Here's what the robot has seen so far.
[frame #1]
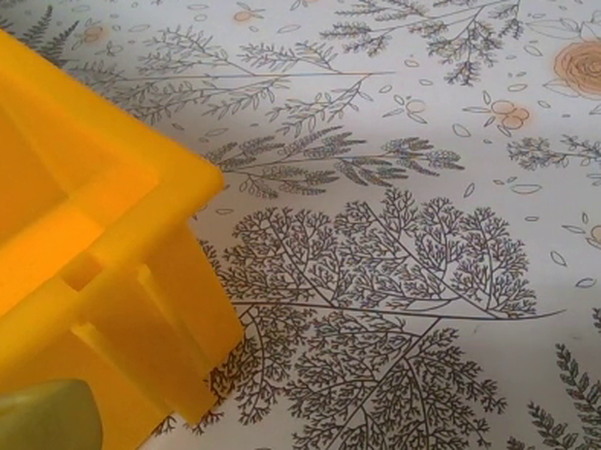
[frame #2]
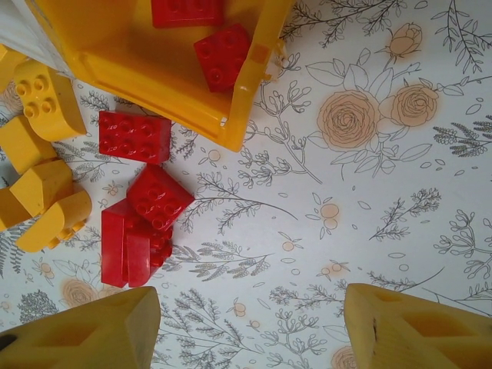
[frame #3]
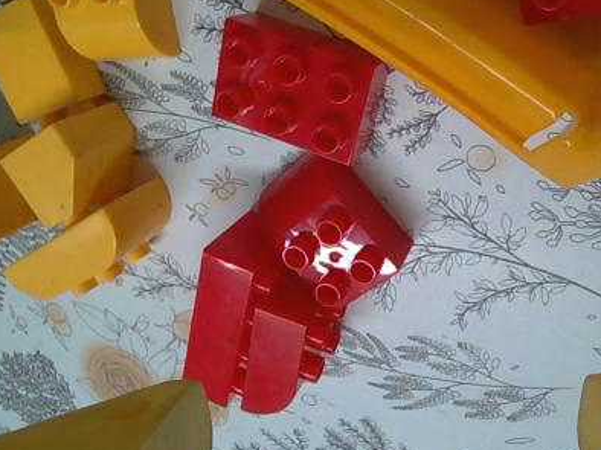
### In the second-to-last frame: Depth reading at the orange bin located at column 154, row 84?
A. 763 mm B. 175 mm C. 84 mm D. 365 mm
B. 175 mm

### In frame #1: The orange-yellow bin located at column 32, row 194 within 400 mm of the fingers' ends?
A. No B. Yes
B. Yes

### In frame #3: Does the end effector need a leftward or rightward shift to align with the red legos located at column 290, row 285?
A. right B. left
B. left

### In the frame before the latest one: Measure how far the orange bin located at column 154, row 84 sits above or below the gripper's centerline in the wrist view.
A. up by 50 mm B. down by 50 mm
A. up by 50 mm

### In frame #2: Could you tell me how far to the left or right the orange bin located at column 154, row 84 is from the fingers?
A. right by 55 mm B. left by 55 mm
B. left by 55 mm

